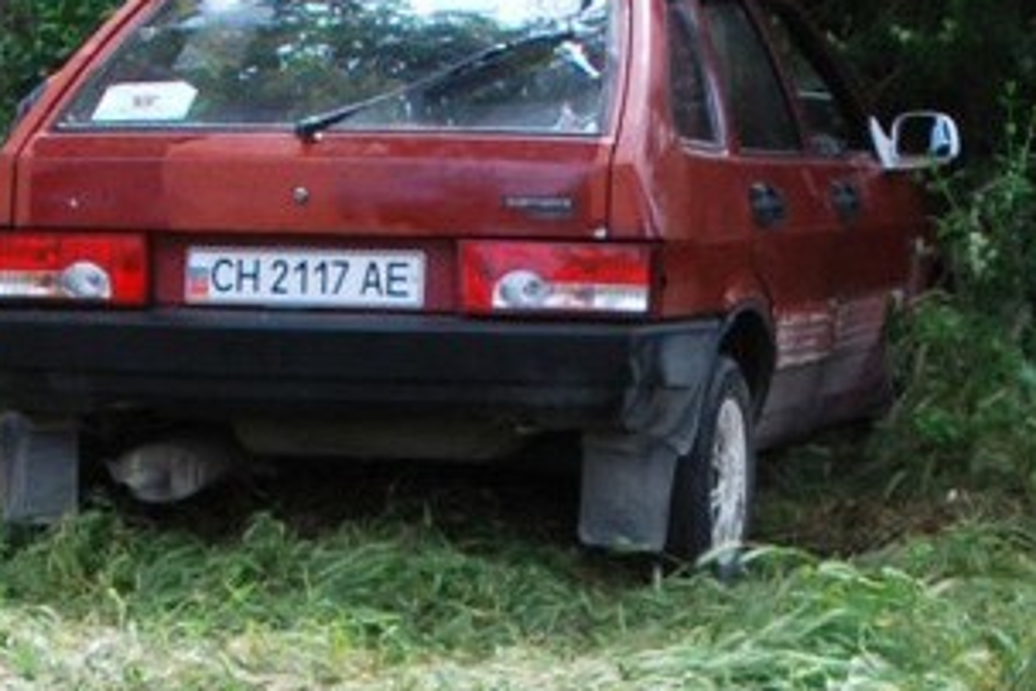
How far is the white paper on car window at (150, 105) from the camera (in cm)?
800.0
